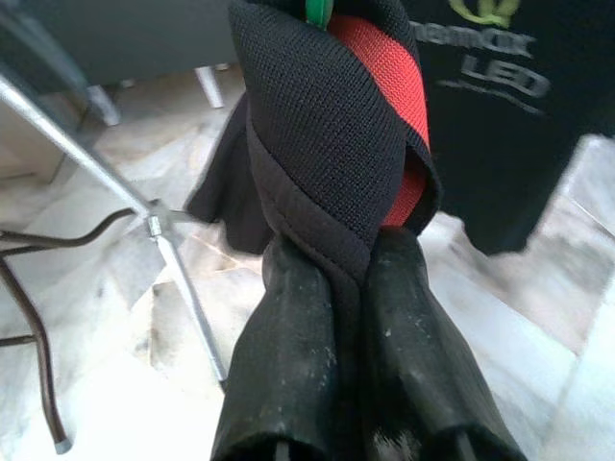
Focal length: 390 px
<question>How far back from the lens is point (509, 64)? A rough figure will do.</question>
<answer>0.43 m</answer>
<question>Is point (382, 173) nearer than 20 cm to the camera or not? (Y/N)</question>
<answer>Y</answer>
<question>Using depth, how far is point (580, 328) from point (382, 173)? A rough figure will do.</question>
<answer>0.86 m</answer>
